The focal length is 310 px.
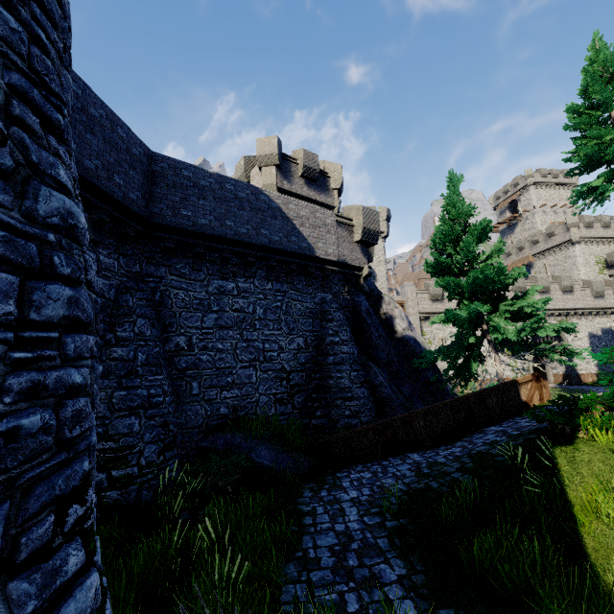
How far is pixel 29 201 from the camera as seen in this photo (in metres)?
3.01

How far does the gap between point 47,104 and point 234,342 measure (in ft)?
28.5

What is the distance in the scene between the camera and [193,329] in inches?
419

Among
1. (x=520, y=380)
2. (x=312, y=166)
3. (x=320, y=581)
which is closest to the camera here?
(x=320, y=581)

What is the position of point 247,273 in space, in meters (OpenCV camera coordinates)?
(-2.35, -1.30, 12.05)

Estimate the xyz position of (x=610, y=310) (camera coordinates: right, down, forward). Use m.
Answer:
(35.36, 0.39, 35.75)

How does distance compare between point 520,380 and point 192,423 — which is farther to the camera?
point 520,380

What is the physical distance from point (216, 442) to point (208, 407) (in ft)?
3.91

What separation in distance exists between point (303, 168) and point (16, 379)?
19717mm

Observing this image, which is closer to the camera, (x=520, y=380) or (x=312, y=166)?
(x=520, y=380)

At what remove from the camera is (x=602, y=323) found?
3581 centimetres

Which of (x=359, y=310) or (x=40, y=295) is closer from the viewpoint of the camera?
(x=40, y=295)

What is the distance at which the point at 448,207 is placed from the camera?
14125mm

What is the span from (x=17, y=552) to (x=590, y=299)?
48463mm

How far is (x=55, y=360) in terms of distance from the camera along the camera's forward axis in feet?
10.2

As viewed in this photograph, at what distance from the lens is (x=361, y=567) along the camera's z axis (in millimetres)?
4914

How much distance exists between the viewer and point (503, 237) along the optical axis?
2667 inches

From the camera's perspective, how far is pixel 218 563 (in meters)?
4.62

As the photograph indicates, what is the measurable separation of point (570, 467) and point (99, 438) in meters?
10.5

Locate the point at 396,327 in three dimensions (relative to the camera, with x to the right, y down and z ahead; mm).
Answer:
(4766, 1096, 16312)

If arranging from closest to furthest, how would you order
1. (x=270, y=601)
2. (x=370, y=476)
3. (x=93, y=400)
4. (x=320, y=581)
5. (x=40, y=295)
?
(x=40, y=295), (x=93, y=400), (x=270, y=601), (x=320, y=581), (x=370, y=476)

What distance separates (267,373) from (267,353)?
783 mm

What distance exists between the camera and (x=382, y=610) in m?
4.05
